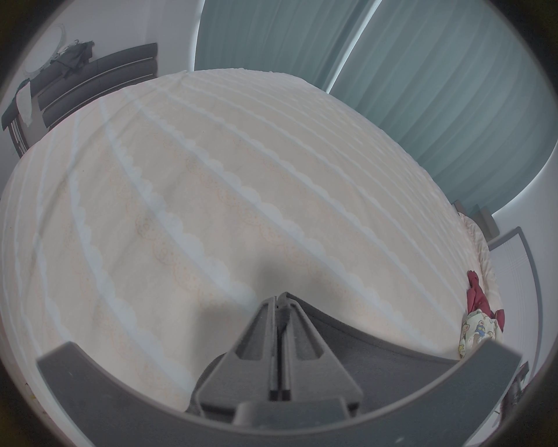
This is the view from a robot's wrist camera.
Estimate the true distance between the point at (404, 198) and the point at (385, 242). I need it in inches.

7.9 in

Quick check: how far is the point at (142, 261) from the point at (280, 285)? I need it in inches.

4.5 in

Tell me the distance from the camera to the point at (144, 234). I need it in inches.

4.0 in

Ranking the point at (180, 117) and the point at (142, 261) by distance from the camera, which comes out farther?

the point at (180, 117)

Say how far the point at (341, 207) is from the point at (144, 234). I need it in inches.

8.6 in

What's the z-distance of the point at (341, 207) from the camera? I need it in inches.

7.5 in

